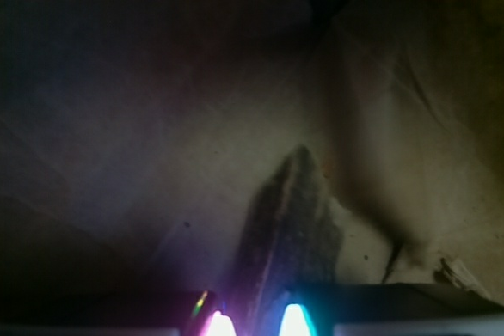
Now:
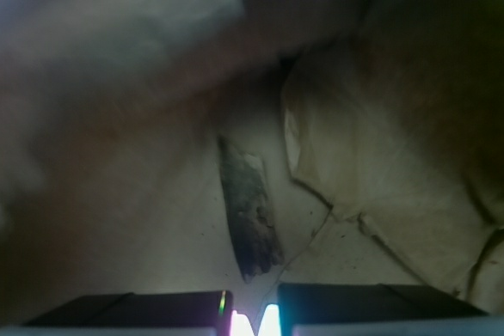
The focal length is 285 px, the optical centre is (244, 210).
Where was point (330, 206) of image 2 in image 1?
[398, 246]
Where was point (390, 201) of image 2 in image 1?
[467, 234]
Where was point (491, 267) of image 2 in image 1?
out of view
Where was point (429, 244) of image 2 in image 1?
out of view
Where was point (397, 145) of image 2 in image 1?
[466, 154]
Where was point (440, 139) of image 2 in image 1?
out of view
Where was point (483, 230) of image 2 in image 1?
out of view
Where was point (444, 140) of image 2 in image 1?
out of view
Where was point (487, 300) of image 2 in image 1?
out of view
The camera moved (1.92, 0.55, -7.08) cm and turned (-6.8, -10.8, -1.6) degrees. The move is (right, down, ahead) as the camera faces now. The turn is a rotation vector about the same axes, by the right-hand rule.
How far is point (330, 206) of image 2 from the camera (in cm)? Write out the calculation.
In image 1: (398, 246)
Lens distortion: small
Corrected for the turn = (398, 246) rotated by (6.8, 10.8, 1.6) degrees = (474, 220)
Disparity in x = 474 - 330 = 144 px
Pixels from centre = 474 - 244 = 230 px
Depth = (focal length * move right - pixels from centre * move ahead) / disparity = (285 * 1.92 - 230 * (-7.08)) / 144 = (547.2 - (-1628.4)) / 144 = 2175.6 / 144 = 15.1 cm
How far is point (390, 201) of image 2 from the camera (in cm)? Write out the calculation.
In image 1: (467, 234)
Lens distortion: too large to triangulate
Estimated depth ~ 15.4 cm
